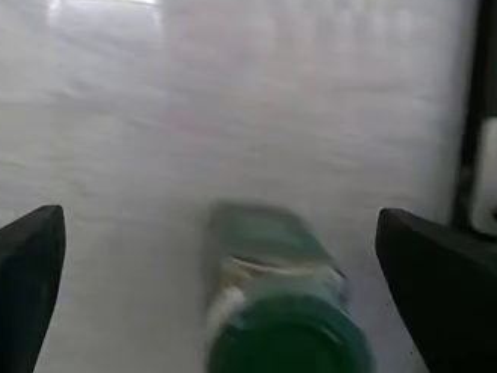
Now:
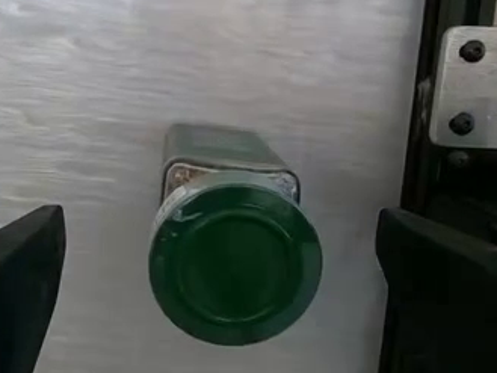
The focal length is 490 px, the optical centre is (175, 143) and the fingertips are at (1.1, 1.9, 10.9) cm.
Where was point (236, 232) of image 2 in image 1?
[290, 340]
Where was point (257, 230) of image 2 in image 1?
[310, 337]
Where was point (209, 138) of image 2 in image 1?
[255, 226]
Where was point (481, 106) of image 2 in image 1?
out of view
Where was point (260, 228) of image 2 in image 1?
[313, 336]
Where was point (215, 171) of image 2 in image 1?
[269, 274]
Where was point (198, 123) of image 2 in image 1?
[240, 201]
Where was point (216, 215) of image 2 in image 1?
[272, 322]
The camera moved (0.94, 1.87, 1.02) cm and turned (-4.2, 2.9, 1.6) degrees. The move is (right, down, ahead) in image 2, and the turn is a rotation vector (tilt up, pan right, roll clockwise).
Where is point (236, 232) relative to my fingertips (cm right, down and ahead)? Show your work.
Match in image 1: (290, 340)
Lens distortion: small
With the camera's turn undone = (290, 340) rotated by (4.2, -2.9, -1.6) degrees = (266, 295)
Parallax in y = 295 - 232 = 63 px
Pixels from centre = 295 - 143 = 152 px
Depth = (focal length × move down - pixels from centre × move ahead) / parallax = (490 × 1.87 - 152 × 1.02) / 63 = (916.3 - 155.04) / 63 = 761.26 / 63 = 12.1 cm
Right of the camera = (x - centre x) × depth / focal length = (236 - 175) × 12.1 / 490 = 1.5 cm
Down from the camera = (y - centre y) × depth / focal length = (232 - 143) × 12.1 / 490 = 2.2 cm
Offset = (right, down, depth) - fingertips = (1.5, 2.2, 12.1) - (1.1, 1.9, 10.9) = (0.4, 0.3, 1.2) cm
Between the fingers? maybe
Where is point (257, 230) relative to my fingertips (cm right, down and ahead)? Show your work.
Match in image 1: (310, 337)
Lens distortion: small
With the camera's turn undone = (310, 337) rotated by (4.2, -2.9, -1.6) degrees = (285, 291)
Parallax in y = 291 - 230 = 61 px
Pixels from centre = 291 - 143 = 148 px
Depth = (focal length × move down - pixels from centre × move ahead) / parallax = (490 × 1.87 - 148 × 1.02) / 61 = (916.3 - 150.96) / 61 = 765.34 / 61 = 12.5 cm
Right of the camera = (x - centre x) × depth / focal length = (257 - 175) × 12.5 / 490 = 2.1 cm
Down from the camera = (y - centre y) × depth / focal length = (230 - 143) × 12.5 / 490 = 2.2 cm
Offset = (right, down, depth) - fingertips = (2.1, 2.2, 12.5) - (1.1, 1.9, 10.9) = (1.0, 0.3, 1.6) cm
Between the fingers? maybe
